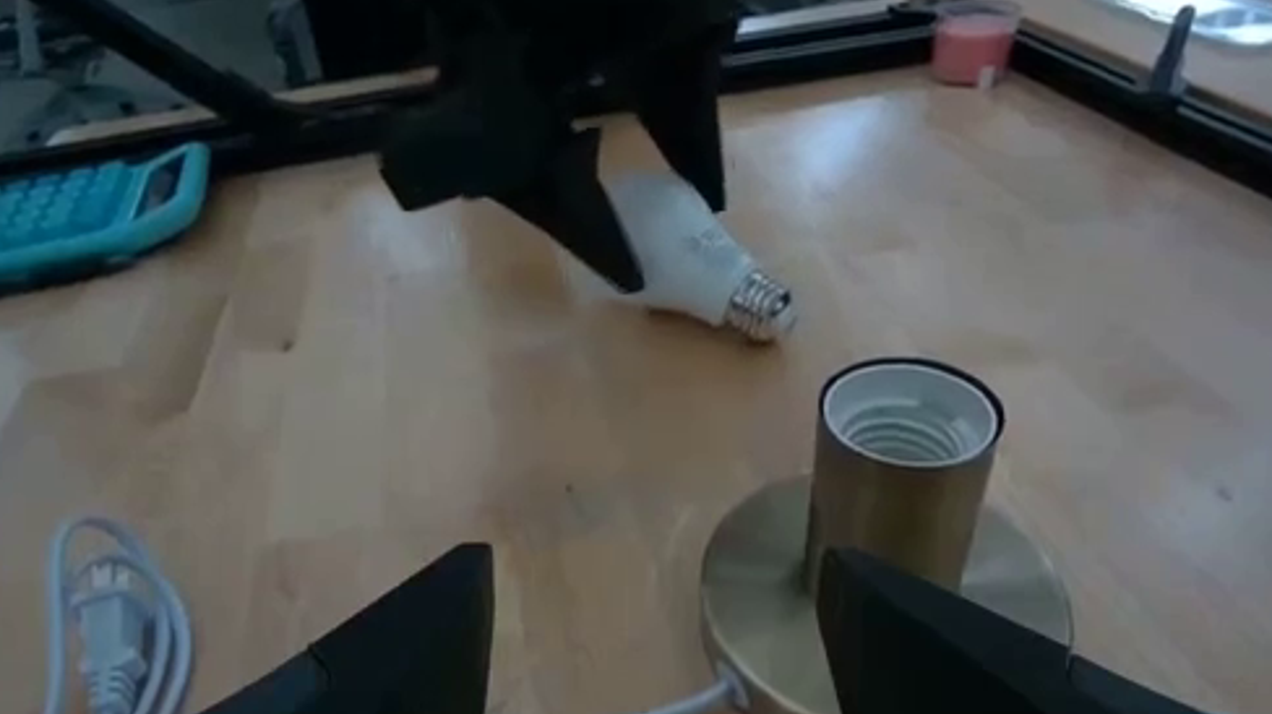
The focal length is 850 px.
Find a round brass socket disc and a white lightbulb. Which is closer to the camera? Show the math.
Round brass socket disc: pixel (754, 600), depth ≈ 24.1 cm
White lightbulb: pixel (707, 282), depth ≈ 35.5 cm
Comparison: 24.1 < 35.5
Closer to the camera: round brass socket disc
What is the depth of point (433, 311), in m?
0.412
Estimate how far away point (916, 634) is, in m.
0.082
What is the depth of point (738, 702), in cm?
22.8
